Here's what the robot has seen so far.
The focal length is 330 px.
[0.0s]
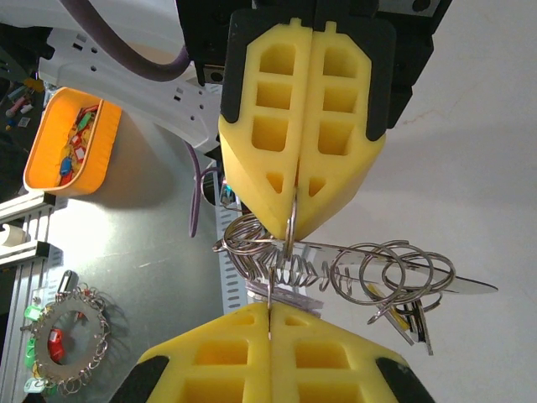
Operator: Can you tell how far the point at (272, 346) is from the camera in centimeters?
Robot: 6.8 cm
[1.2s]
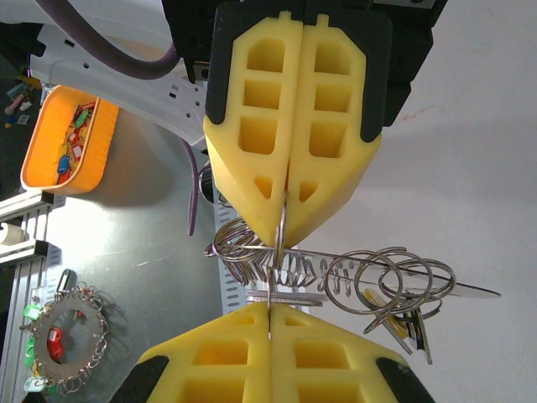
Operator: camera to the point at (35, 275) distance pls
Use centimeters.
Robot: 64.1 cm
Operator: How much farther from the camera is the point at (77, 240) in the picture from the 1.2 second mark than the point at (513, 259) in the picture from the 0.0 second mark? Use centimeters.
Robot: 24.1 cm
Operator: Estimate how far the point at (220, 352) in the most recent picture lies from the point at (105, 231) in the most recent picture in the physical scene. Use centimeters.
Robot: 61.3 cm
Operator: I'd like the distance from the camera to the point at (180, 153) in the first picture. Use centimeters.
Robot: 61.7 cm
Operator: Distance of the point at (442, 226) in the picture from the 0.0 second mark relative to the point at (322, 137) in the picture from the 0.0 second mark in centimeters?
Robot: 39.0 cm
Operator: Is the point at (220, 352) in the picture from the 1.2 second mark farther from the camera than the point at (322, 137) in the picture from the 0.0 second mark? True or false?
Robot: false
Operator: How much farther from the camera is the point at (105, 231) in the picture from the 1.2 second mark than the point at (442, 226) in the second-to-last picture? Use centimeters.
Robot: 18.6 cm
